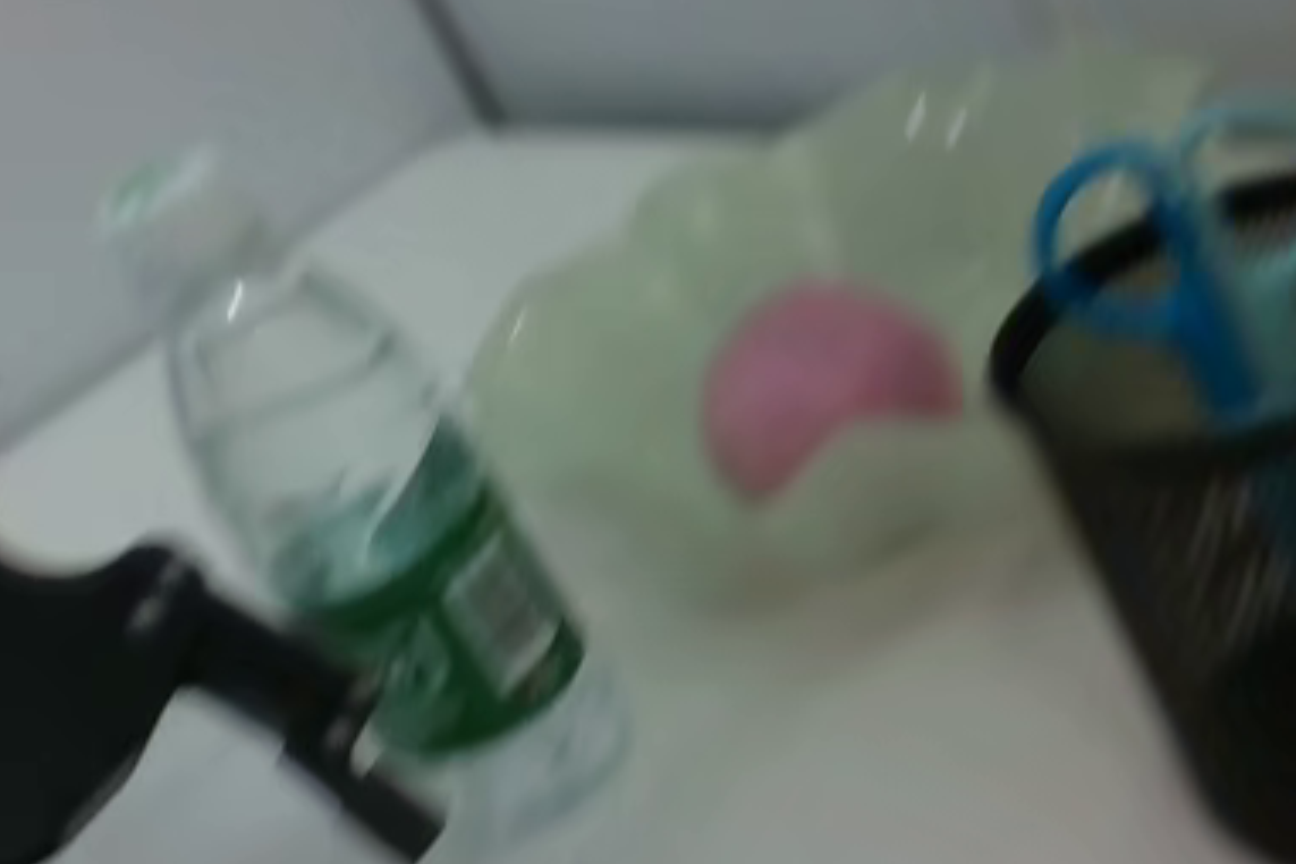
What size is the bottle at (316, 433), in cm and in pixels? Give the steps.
Physical size ≈ 17.9 cm
Endpoints: (142, 172), (571, 815)
Size in pixels = √((571 − 142)² + (815 − 172)²) = 773 px
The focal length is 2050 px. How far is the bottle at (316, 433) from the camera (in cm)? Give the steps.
Depth = focal length × physical size ÷ size in pixels = 2050 × 17.9 ÷ 773 = 47.5 cm
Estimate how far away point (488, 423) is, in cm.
56.5
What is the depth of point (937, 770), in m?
0.437
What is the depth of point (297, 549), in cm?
44.9
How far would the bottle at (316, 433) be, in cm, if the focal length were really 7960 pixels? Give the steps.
Depth = focal length × physical size ÷ size in pixels = 7960 × 17.9 ÷ 773 = 184.3 cm
